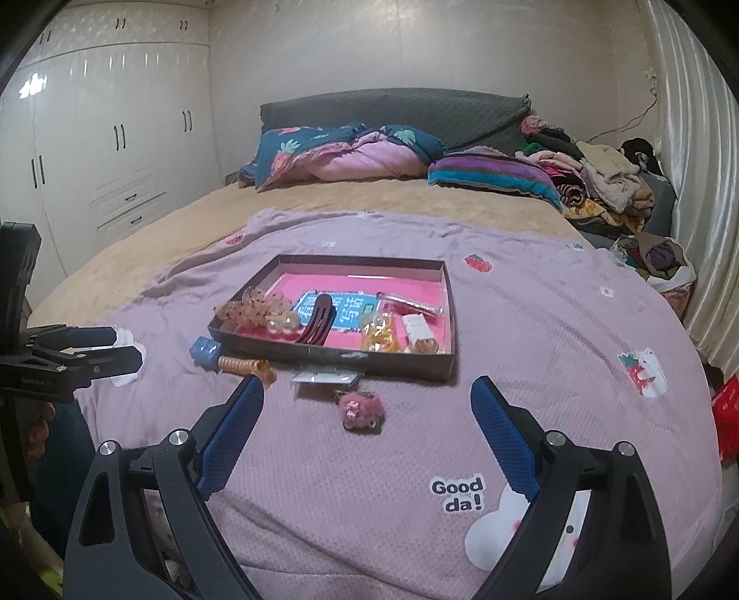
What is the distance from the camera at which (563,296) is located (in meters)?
0.401

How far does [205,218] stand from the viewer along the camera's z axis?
3.254 ft

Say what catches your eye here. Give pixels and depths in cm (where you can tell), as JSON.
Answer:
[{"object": "shallow dark tray", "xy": [333, 357], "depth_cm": 30.2}, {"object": "blue box", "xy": [202, 351], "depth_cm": 31.1}, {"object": "pink fuzzy clip", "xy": [359, 410], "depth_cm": 24.3}, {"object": "orange spiral hair tie", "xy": [243, 366]}, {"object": "white card", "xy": [323, 378], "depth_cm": 28.3}, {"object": "bag", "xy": [379, 333], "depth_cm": 34.2}]

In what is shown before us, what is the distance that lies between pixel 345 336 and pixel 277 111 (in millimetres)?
2433

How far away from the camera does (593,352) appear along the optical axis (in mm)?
293

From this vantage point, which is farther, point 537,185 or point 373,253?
point 537,185

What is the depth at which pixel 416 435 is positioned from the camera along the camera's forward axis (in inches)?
9.49

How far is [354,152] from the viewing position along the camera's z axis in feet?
4.295

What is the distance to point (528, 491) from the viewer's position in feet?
0.193

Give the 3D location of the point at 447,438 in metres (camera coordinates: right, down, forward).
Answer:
(0.074, 0.126, 0.235)

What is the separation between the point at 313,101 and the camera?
73.77 inches

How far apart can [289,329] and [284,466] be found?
182mm

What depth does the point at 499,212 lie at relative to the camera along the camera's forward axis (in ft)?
2.773

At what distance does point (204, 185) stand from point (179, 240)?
2.130m

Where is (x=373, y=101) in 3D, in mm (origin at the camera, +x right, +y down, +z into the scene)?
(47, -1546, 1772)

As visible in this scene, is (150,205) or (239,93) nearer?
(150,205)

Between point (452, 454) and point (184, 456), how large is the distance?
0.225 metres

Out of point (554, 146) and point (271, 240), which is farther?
point (554, 146)
